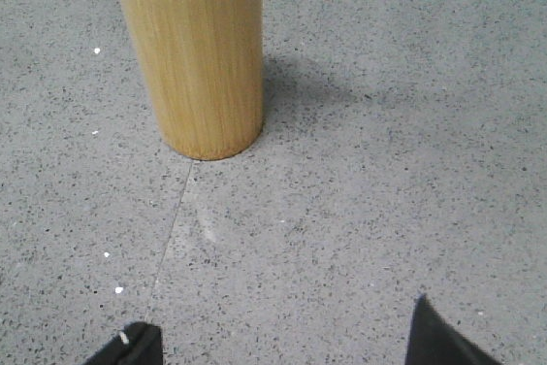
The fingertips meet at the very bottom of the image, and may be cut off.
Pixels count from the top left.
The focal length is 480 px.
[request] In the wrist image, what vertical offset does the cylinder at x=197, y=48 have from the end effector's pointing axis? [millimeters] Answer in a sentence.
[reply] Looking through the wrist camera, the vertical separation between the gripper's forward line and the cylinder at x=197, y=48 is 68mm up.
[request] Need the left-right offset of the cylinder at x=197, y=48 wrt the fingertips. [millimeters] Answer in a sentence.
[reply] Measured sideways from the fingers, the position of the cylinder at x=197, y=48 is 46mm left.
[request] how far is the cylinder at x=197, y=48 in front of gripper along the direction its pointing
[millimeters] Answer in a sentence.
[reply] Looking down the gripper's axis, the fingertips are behind the cylinder at x=197, y=48 by 183mm.
